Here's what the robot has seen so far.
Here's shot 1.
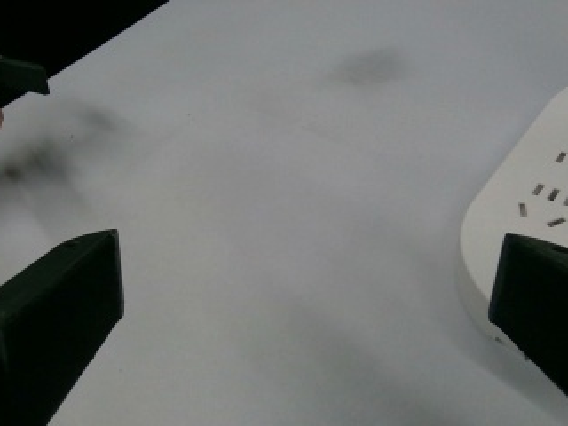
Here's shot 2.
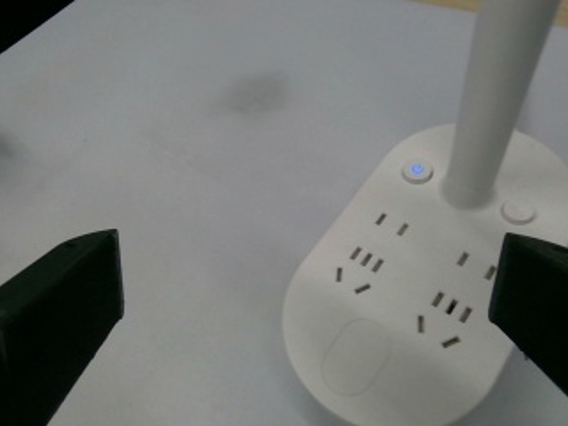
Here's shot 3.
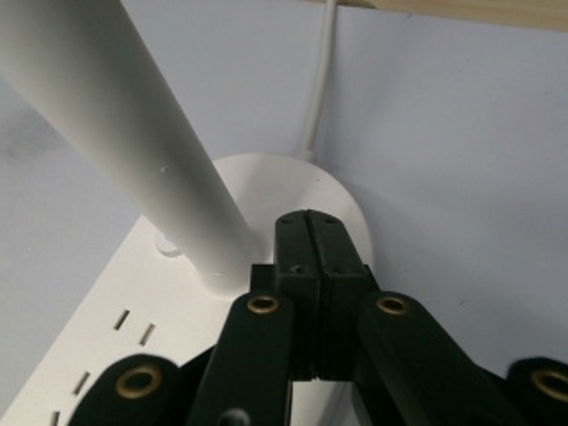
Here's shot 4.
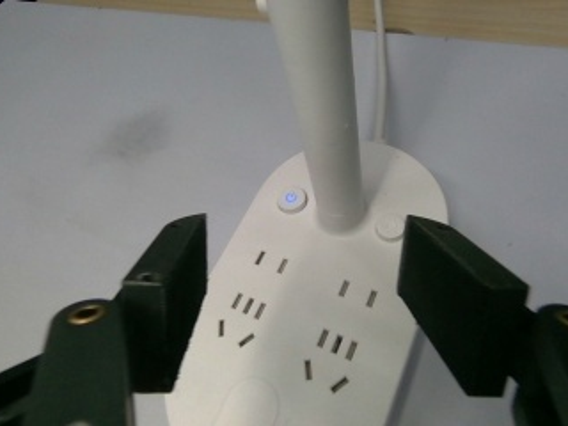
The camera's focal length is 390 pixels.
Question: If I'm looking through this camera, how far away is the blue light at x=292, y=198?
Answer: 7.9 in from the camera.

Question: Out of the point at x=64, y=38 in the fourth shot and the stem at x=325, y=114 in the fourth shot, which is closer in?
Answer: That's the stem at x=325, y=114 in the fourth shot.

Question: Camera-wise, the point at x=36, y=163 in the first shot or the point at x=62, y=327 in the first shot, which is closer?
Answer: Should be the point at x=62, y=327 in the first shot.

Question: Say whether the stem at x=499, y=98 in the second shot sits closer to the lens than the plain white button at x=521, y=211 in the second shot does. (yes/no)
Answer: yes

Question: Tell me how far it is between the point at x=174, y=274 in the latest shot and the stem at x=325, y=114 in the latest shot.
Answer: Somewhere around 3.0 in.

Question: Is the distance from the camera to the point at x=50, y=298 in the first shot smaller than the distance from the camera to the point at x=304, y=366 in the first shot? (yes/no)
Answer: yes

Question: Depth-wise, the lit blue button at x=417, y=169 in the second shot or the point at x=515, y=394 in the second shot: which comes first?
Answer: The point at x=515, y=394 in the second shot sits closer.

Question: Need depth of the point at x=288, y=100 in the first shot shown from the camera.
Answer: Somewhere near 13.1 in.

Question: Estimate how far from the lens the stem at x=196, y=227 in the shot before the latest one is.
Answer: Its depth is about 3.9 in.

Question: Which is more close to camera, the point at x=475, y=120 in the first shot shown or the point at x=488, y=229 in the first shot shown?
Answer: It looks like the point at x=488, y=229 in the first shot shown is nearer.

